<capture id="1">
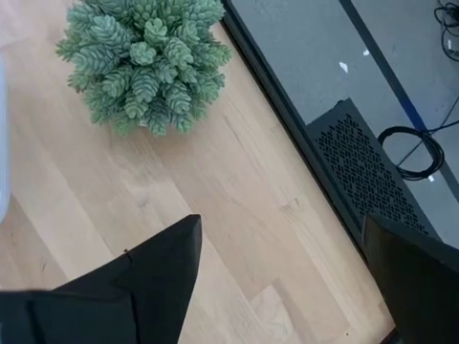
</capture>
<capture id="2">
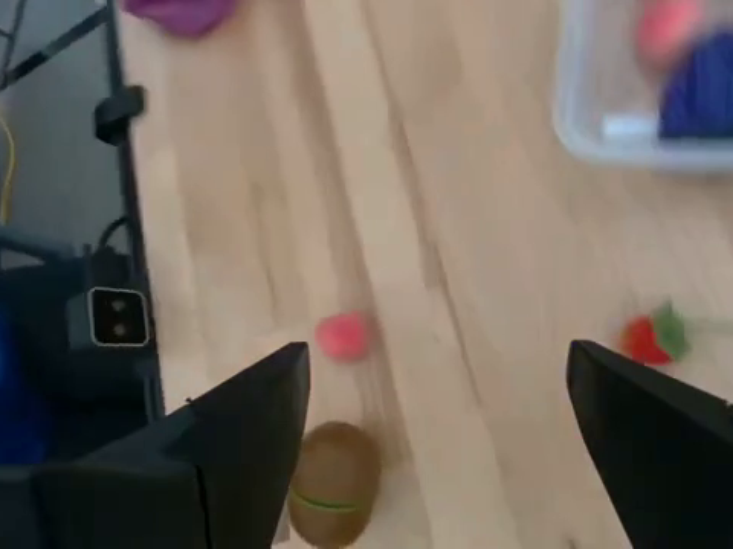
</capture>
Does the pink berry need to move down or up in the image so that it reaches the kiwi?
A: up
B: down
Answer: B
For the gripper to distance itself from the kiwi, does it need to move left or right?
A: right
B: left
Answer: A
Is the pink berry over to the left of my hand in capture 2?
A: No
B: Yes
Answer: B
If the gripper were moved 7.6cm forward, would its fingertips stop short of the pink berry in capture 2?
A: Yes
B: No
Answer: A
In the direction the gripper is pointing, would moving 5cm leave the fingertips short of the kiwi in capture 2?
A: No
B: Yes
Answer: B
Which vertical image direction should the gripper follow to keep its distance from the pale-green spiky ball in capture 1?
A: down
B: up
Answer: A
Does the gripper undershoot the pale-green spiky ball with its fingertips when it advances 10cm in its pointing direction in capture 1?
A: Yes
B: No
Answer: A
